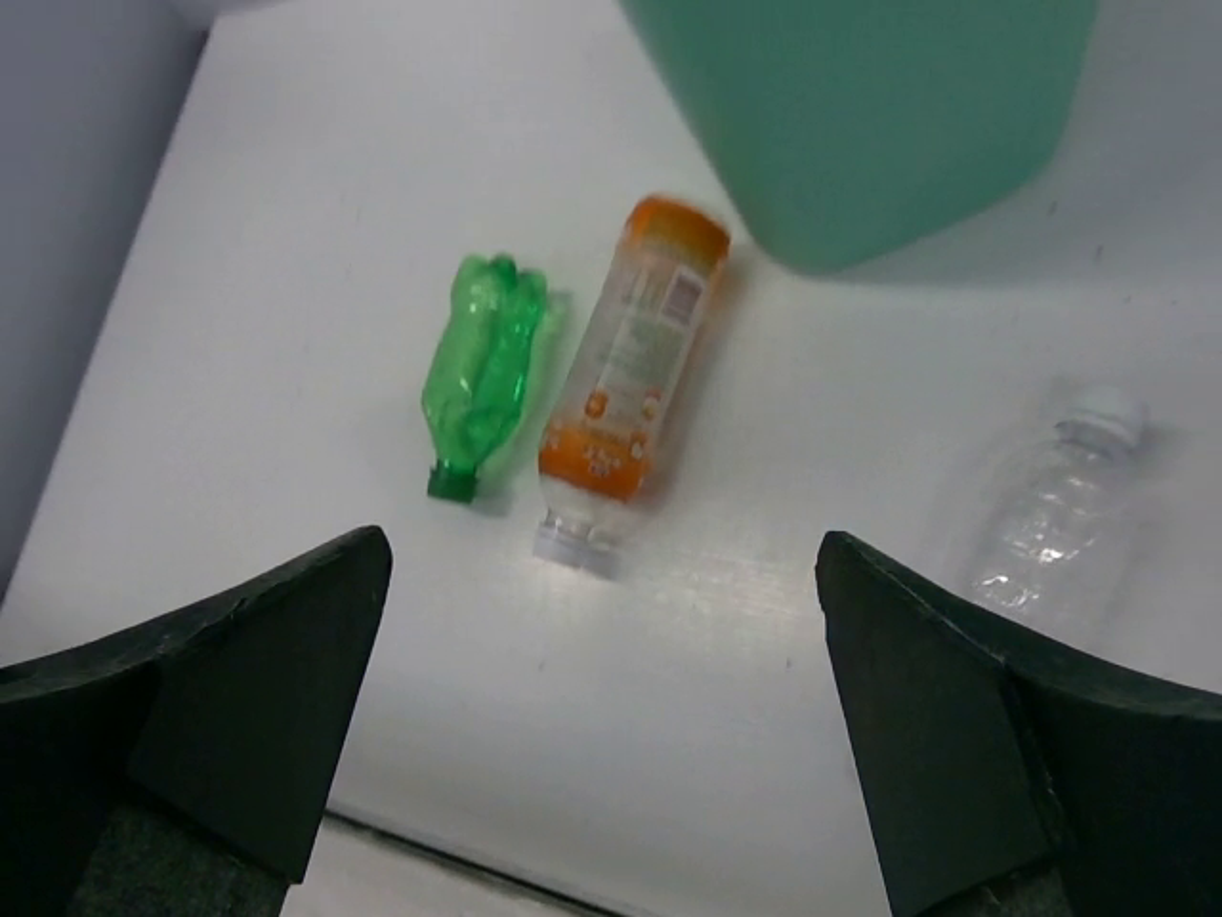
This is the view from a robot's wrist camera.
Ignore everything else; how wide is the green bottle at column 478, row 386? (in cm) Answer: About 6.2 centimetres across.
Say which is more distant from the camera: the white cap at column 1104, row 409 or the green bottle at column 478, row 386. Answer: The green bottle is further away.
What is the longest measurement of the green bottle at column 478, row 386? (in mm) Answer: Estimated 156 millimetres.
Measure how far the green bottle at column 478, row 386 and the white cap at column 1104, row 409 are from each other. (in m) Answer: ~0.335 metres
